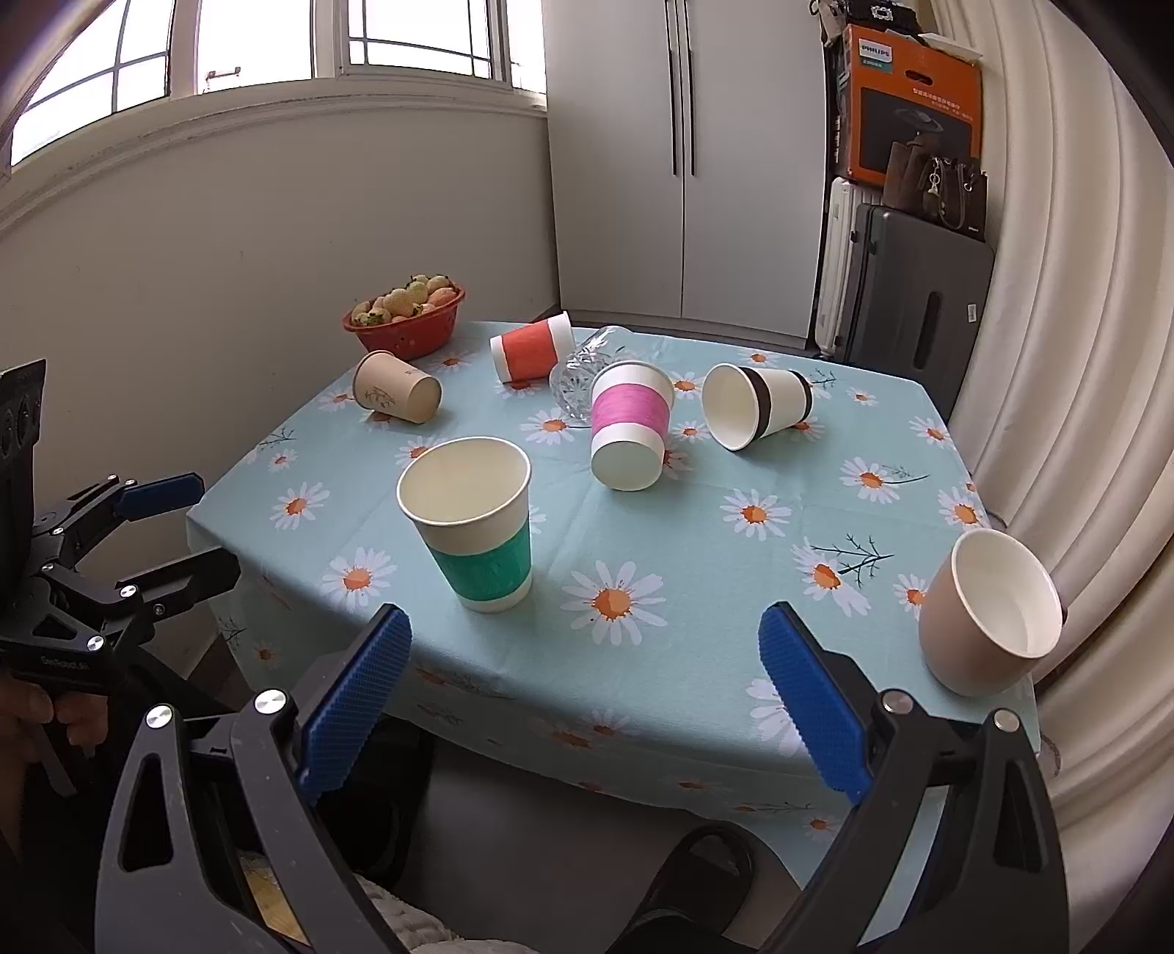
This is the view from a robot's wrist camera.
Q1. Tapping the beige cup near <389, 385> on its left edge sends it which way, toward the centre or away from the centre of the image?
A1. Toward the centre.

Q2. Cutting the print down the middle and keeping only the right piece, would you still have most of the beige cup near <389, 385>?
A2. No.

